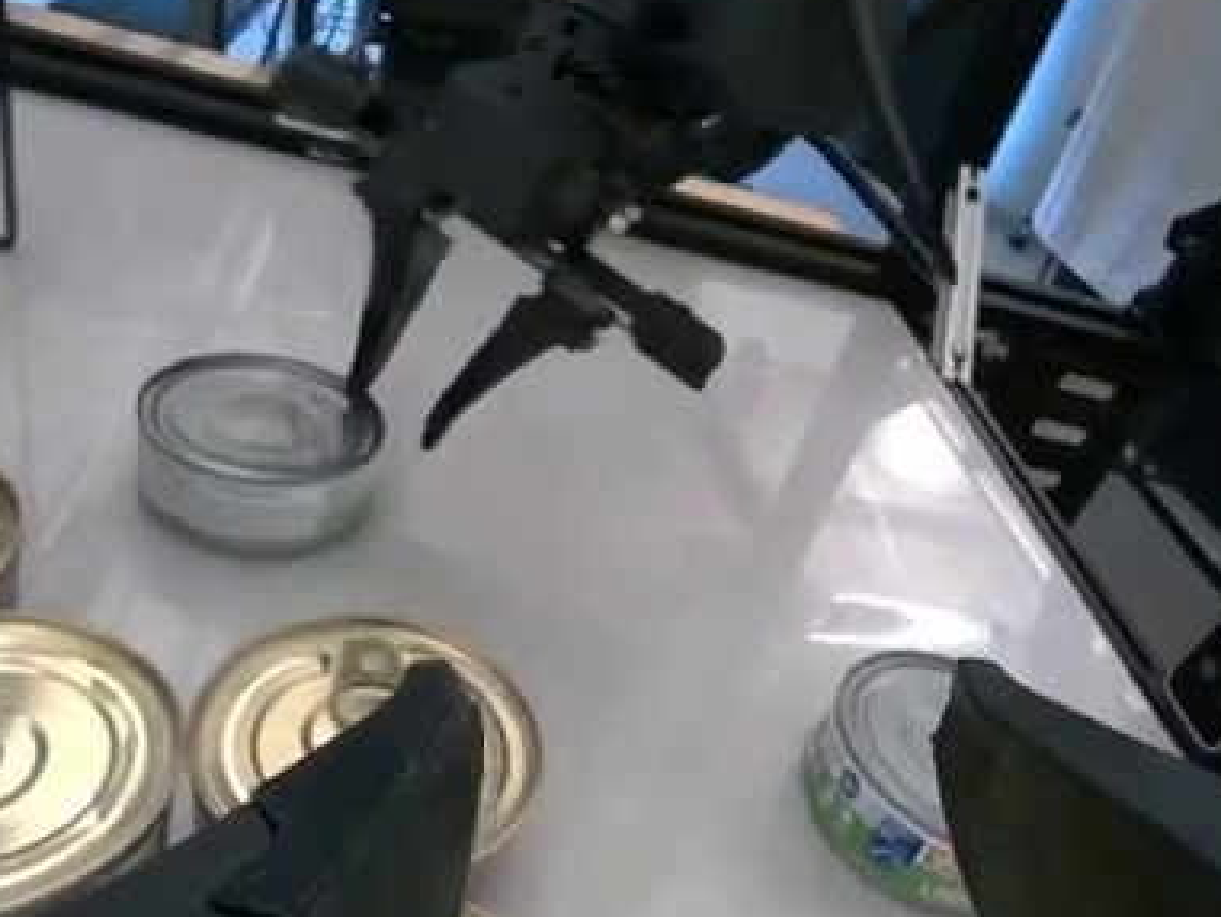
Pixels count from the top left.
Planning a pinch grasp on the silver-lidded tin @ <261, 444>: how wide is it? 8.0 centimetres
